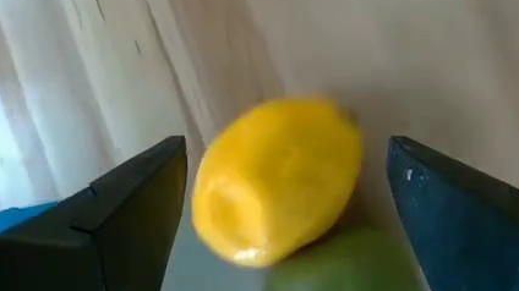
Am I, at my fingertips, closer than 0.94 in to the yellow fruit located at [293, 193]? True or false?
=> true
